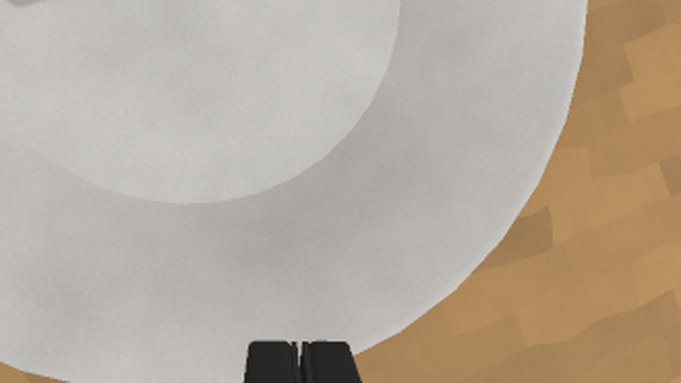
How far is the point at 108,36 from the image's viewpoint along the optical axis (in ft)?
0.556

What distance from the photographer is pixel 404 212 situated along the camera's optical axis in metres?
0.187

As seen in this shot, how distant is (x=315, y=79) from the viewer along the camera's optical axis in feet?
0.626

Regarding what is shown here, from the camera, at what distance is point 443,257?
18.2cm

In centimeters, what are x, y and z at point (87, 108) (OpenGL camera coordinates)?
(-6.8, 2.2, -16.6)

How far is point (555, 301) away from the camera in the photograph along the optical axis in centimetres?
22.0

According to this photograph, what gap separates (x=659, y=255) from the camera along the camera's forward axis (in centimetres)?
23.7

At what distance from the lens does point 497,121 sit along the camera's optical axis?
0.643 feet

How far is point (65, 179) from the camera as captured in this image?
161 millimetres
